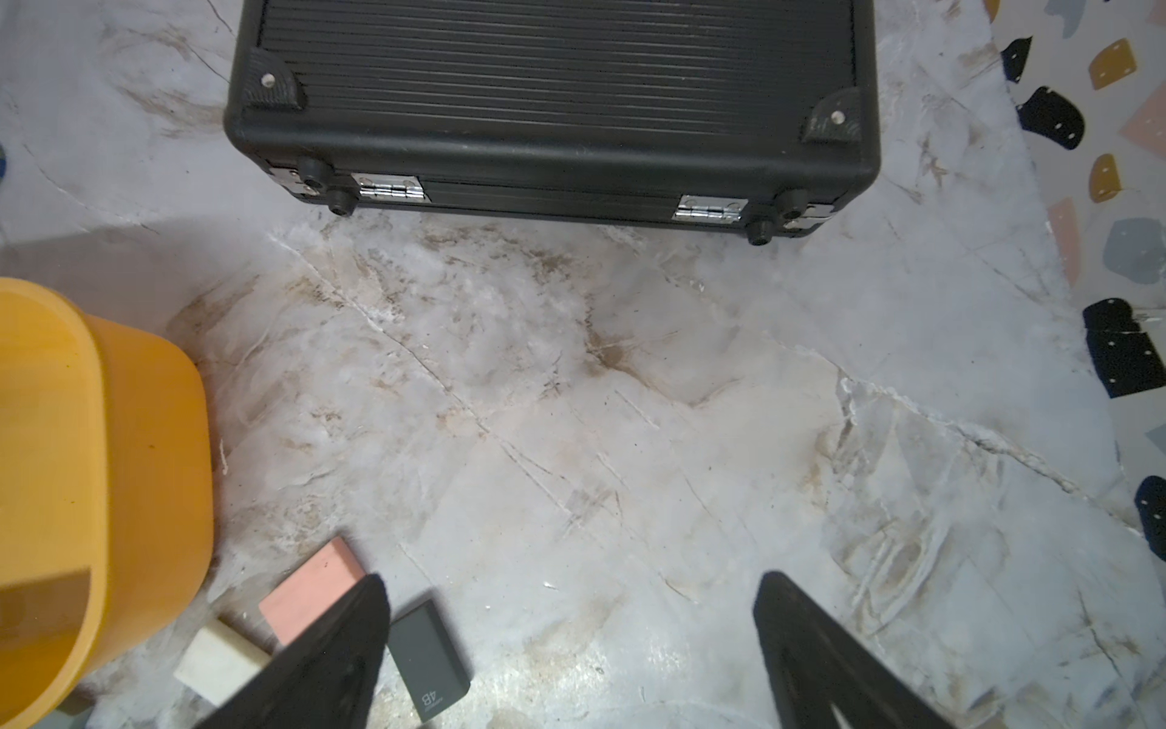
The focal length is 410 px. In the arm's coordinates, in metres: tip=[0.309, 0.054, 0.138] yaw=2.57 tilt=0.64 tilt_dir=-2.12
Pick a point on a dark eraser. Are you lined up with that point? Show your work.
Dark eraser: at (422, 651)
Spot straight below the gripper: (579, 508)
Gap right in the picture ≈ -0.076 m
Gap up in the picture ≈ -0.062 m
Picture right, in the arm's axes = (cos(yaw), sin(yaw)) = (cos(2.57), sin(2.57)) = (-0.841, 0.541)
Picture up, in the arm's axes = (-sin(yaw), cos(yaw)) = (-0.541, -0.841)
Move = gap right × picture right + gap up × picture up = -0.076 × (-0.841, 0.541) + (-0.062) × (-0.541, -0.841) = (0.097, 0.011) m
Goal = tip + move = (0.309, 0.054) + (0.097, 0.011) = (0.406, 0.065) m
Length of the move = √(0.097² + 0.011²) = 0.098 m
Lined up (within 0.02 m)? 0.098 ≥ 0.02, so no
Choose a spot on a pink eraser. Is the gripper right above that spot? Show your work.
Pink eraser: at (330, 573)
Spot straight below the gripper: (579, 508)
Gap right in the picture ≈ -0.124 m
Gap up in the picture ≈ -0.029 m
Picture right, in the arm's axes = (cos(yaw), sin(yaw)) = (cos(2.57), sin(2.57)) = (-0.841, 0.541)
Picture up, in the arm's axes = (-sin(yaw), cos(yaw)) = (-0.541, -0.841)
Move = gap right × picture right + gap up × picture up = -0.124 × (-0.841, 0.541) + (-0.029) × (-0.541, -0.841) = (0.120, -0.043) m
Goal = tip + move = (0.309, 0.054) + (0.120, -0.043) = (0.429, 0.011) m
Length of the move = √(0.120² + (-0.043)²) = 0.127 m
Lined up (within 0.02 m)? 0.127 ≥ 0.02, so no
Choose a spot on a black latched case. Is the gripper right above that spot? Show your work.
Black latched case: at (641, 112)
Spot straight below the gripper: (579, 508)
Gap right in the picture ≈ 0.026 m
Gap up in the picture ≈ 0.167 m
Picture right, in the arm's axes = (cos(yaw), sin(yaw)) = (cos(2.57), sin(2.57)) = (-0.841, 0.541)
Picture up, in the arm's axes = (-sin(yaw), cos(yaw)) = (-0.541, -0.841)
Move = gap right × picture right + gap up × picture up = 0.026 × (-0.841, 0.541) + 0.167 × (-0.541, -0.841) = (-0.112, -0.126) m
Goal = tip + move = (0.309, 0.054) + (-0.112, -0.126) = (0.197, -0.072) m
Length of the move = √((-0.112)² + (-0.126)²) = 0.169 m
Lined up (within 0.02 m)? 0.169 ≥ 0.02, so no
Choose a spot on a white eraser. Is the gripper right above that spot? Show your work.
White eraser: at (220, 661)
Spot straight below the gripper: (579, 508)
Gap right in the picture ≈ -0.173 m
Gap up in the picture ≈ -0.067 m
Picture right, in the arm's axes = (cos(yaw), sin(yaw)) = (cos(2.57), sin(2.57)) = (-0.841, 0.541)
Picture up, in the arm's axes = (-sin(yaw), cos(yaw)) = (-0.541, -0.841)
Move = gap right × picture right + gap up × picture up = -0.173 × (-0.841, 0.541) + (-0.067) × (-0.541, -0.841) = (0.182, -0.037) m
Goal = tip + move = (0.309, 0.054) + (0.182, -0.037) = (0.491, 0.017) m
Length of the move = √(0.182² + (-0.037)²) = 0.186 m
Lined up (within 0.02 m)? 0.186 ≥ 0.02, so no
